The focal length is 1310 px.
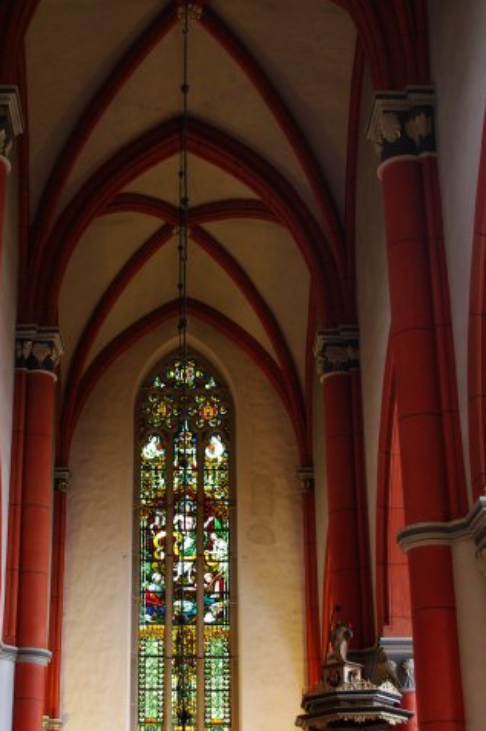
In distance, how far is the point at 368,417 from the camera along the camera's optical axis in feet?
57.9

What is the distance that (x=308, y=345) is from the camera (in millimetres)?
23597

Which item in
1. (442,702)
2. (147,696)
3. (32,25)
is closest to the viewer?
(442,702)

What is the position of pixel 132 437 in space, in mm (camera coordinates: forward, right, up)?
(25150, -2123, -1388)

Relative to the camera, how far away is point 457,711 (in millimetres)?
11170

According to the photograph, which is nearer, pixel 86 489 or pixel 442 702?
pixel 442 702

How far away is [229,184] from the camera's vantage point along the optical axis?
22.0 meters

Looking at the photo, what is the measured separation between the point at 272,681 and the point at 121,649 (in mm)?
2751

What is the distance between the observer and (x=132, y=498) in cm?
2464

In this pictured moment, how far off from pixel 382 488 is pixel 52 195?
640cm

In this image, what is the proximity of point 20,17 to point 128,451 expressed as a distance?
12.1 metres

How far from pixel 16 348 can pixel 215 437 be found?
7.65m

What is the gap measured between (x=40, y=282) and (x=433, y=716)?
32.9ft

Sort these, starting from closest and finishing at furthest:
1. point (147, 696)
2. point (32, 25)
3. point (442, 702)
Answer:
point (442, 702), point (32, 25), point (147, 696)

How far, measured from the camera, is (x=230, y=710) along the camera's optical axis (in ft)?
75.3

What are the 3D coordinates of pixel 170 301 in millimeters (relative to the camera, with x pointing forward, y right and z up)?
(25548, -1400, 1235)

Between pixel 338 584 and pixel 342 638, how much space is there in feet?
7.16

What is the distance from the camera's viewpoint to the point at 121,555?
24.0 m

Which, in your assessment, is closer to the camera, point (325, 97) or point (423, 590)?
point (423, 590)

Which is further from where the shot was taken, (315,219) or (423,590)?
(315,219)

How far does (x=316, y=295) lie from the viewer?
2129 cm

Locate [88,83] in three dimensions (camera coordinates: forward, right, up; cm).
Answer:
(1842, -215, 388)

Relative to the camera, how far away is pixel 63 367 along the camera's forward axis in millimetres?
23855
